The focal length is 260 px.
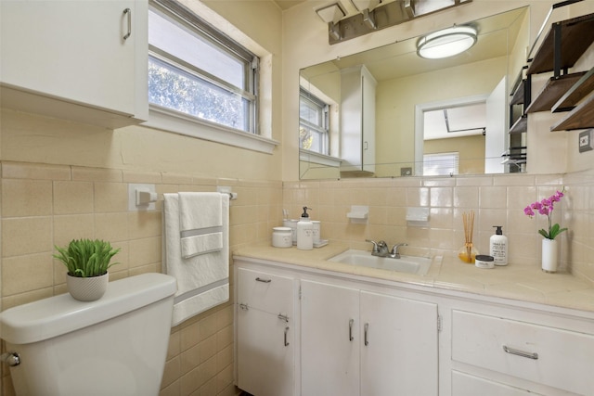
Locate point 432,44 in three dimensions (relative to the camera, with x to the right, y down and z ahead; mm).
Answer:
(789, -888, 1501)

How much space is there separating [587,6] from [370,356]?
1.76 meters

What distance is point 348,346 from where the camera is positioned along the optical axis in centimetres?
117

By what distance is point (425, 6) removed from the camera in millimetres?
1463

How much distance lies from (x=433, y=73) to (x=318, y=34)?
848mm

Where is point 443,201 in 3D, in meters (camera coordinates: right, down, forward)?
(0.82, 0.02, 1.46)

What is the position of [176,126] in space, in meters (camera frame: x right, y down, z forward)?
(-0.58, -0.35, 1.25)

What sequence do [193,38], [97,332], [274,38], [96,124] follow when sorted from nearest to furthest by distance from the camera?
[97,332]
[96,124]
[193,38]
[274,38]

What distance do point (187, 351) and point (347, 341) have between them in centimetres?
78

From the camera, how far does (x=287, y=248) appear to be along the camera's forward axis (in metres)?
1.64

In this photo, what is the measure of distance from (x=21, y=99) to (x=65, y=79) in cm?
15

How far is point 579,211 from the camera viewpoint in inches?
41.2

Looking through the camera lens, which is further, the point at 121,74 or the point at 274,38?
the point at 274,38

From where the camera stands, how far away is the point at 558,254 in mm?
1185

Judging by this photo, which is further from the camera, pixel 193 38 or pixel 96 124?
pixel 193 38

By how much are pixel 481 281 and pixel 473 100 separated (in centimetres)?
100

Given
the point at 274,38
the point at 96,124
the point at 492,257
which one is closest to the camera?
the point at 96,124

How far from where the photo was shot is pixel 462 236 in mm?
1404

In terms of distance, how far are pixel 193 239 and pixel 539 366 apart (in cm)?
136

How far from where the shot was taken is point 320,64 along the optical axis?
186 centimetres

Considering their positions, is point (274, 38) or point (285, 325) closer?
point (285, 325)

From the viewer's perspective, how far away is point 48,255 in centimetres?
86

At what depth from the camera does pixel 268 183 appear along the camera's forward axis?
184cm
